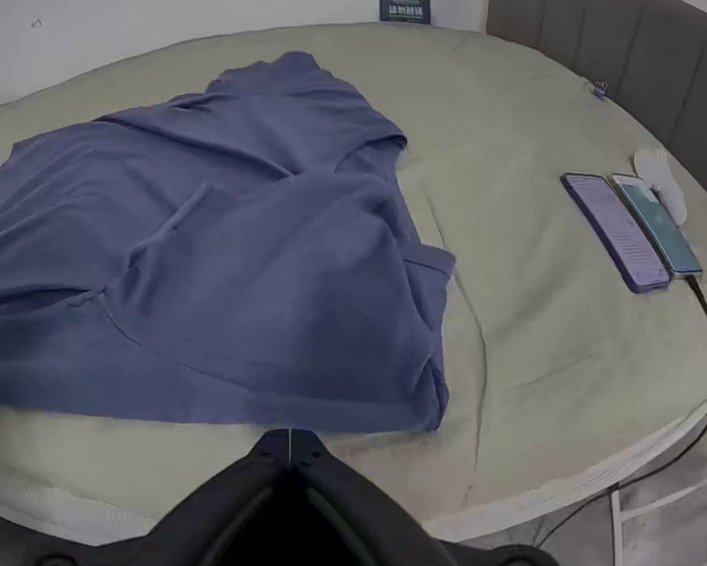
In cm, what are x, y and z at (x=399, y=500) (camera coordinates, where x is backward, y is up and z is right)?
(-15.6, -11.4, 2.9)

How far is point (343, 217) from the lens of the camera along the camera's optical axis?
241 mm

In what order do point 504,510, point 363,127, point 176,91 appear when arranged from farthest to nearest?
point 176,91 > point 363,127 > point 504,510

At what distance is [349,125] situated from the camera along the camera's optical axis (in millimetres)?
358

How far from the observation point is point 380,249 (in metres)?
0.229

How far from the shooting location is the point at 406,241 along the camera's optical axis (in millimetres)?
249

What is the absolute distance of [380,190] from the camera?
26.1 cm

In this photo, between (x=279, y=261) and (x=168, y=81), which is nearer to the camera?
(x=279, y=261)

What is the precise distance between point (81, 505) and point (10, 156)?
2.030 feet

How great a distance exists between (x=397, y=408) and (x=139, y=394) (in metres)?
0.158

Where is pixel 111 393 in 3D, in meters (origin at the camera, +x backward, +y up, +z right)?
(-0.169, -0.072, -0.151)

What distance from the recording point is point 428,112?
0.409 meters

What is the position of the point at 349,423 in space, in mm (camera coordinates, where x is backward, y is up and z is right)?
(-179, -78, 0)

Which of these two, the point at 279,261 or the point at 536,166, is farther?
the point at 536,166

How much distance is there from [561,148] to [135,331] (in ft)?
1.693

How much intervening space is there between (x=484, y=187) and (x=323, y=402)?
258mm

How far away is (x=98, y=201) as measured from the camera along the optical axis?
270 millimetres

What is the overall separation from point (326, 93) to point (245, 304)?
337 millimetres

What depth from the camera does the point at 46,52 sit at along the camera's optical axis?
25.90 inches

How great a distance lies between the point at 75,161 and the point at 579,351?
0.575 meters

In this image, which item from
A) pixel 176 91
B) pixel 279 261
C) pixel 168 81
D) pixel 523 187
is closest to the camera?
pixel 279 261

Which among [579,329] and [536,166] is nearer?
[579,329]

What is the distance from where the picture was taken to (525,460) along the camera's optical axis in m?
0.169
